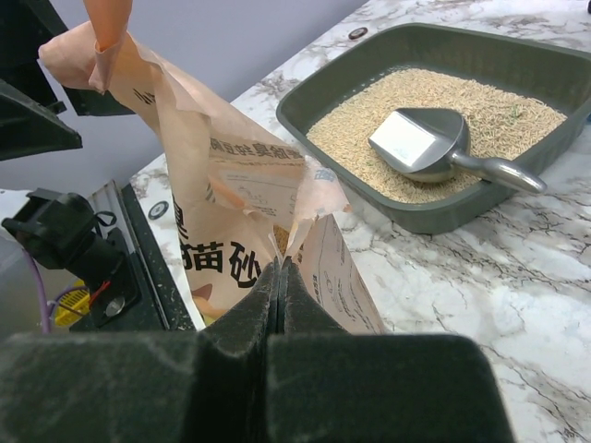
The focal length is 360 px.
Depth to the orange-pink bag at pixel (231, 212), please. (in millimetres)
181mm
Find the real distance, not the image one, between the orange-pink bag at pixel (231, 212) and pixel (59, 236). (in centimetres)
37.2cm
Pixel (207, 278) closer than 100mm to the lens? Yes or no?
no
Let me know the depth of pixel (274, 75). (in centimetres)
77.8cm
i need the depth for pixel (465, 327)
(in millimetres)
293mm
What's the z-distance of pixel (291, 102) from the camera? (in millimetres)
547mm
